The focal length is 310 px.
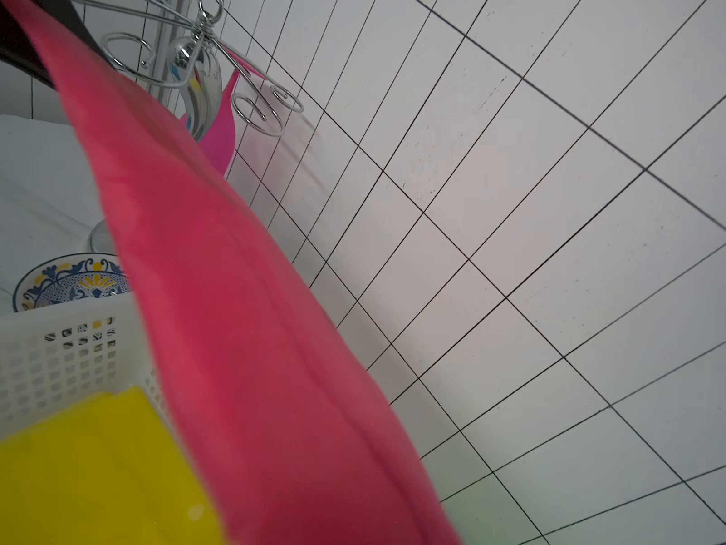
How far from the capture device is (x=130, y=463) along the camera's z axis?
31.8 centimetres

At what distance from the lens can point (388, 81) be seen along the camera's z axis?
378 millimetres

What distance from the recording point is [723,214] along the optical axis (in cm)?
22.6

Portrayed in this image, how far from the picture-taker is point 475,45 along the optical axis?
0.316 meters

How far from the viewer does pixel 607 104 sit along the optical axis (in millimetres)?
258

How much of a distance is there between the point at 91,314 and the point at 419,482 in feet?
1.037

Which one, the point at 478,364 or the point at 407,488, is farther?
the point at 478,364

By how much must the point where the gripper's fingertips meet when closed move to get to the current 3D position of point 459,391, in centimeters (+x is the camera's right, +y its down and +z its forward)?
(11.6, 8.9, 28.3)

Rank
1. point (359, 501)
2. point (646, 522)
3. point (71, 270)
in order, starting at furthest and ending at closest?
point (71, 270) → point (646, 522) → point (359, 501)

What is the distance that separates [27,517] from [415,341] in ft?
1.261

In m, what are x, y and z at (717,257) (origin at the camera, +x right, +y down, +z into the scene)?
(0.291, -0.011, 0.232)

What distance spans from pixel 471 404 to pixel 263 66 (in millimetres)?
547

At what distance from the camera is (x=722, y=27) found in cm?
21.2

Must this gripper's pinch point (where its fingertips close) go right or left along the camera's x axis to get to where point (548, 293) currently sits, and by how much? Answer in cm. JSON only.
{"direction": "right", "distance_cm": 18.7}

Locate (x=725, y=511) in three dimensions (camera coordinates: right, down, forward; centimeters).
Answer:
(32.3, 19.8, 25.0)

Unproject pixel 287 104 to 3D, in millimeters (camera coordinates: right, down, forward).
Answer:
(-111, -234, 465)

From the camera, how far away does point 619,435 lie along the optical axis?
0.287 meters

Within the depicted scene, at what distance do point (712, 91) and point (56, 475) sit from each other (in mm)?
624

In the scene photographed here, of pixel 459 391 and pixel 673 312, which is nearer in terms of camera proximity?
pixel 673 312

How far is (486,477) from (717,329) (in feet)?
0.904

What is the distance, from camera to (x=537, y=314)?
1.035ft

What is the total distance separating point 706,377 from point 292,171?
52.9cm

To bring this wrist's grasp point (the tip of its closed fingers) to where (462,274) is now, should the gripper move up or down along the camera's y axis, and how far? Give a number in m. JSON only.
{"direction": "up", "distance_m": 0.049}

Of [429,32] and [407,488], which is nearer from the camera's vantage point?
[407,488]

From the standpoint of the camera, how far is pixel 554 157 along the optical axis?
28.9 cm

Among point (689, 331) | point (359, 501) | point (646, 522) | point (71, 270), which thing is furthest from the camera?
point (71, 270)

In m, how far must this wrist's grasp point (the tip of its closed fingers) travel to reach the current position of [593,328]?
0.294
